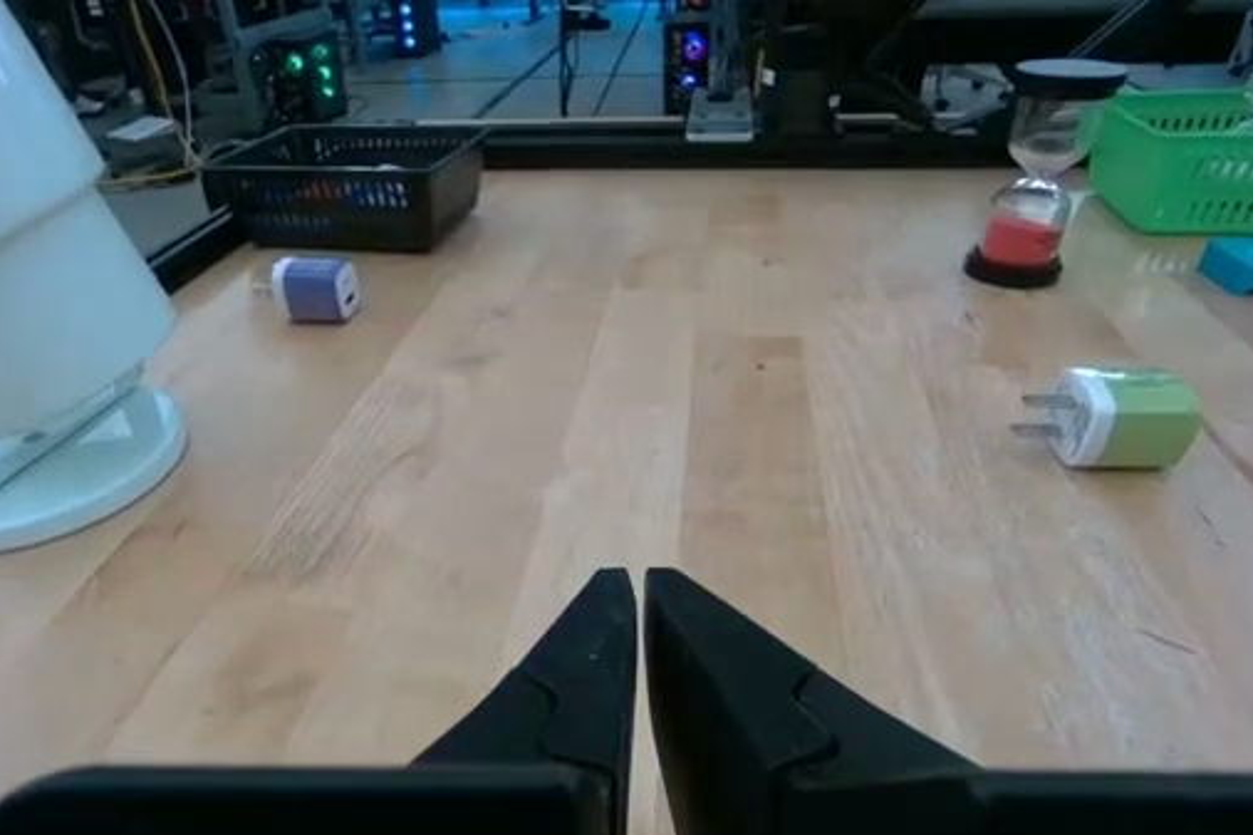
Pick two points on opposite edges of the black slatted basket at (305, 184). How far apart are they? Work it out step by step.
Actual span ≈ 16.9 cm
Edges: (206, 189), (479, 189)
Apparent span = 479 − 206 = 273 px
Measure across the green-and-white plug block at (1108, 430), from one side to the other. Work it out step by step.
Actual span ≈ 3.3 cm
Edges: (1108, 367), (1108, 467)
Apparent span = 467 − 367 = 100 px
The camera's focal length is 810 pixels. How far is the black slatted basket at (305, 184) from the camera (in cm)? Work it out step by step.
Depth = focal length × actual span / apparent span = 810 × 16.9 / 273 = 50.1 cm
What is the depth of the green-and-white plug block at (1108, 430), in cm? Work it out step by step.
Depth = focal length × actual span / apparent span = 810 × 3.3 / 100 = 26.7 cm
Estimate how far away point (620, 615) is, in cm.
8.9
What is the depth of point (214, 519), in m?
0.28
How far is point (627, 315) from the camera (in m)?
0.40
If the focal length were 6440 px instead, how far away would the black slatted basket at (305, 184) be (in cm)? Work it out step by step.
Depth = focal length × actual span / apparent span = 6440 × 16.9 / 273 = 398.7 cm
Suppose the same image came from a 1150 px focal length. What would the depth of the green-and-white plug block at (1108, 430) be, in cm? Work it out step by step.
Depth = focal length × actual span / apparent span = 1150 × 3.3 / 100 = 38.0 cm
